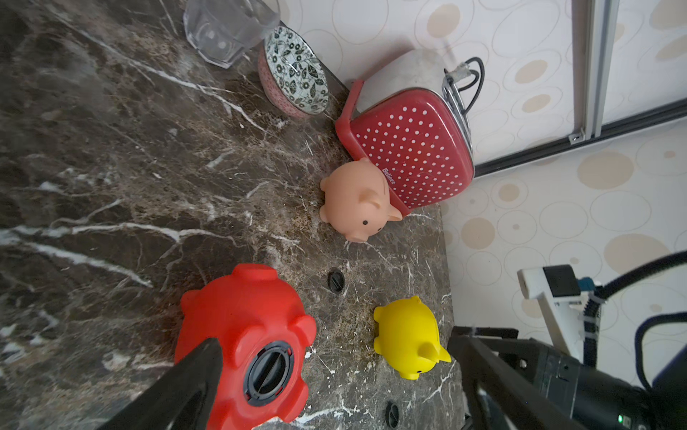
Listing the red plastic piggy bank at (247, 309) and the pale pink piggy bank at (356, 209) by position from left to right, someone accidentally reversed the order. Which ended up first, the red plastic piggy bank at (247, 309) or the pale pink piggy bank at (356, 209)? the pale pink piggy bank
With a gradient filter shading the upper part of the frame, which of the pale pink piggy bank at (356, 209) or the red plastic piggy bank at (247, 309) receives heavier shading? the pale pink piggy bank
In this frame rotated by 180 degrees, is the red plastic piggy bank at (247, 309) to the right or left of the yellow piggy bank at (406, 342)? right
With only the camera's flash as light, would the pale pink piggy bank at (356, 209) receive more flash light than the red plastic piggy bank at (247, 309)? no
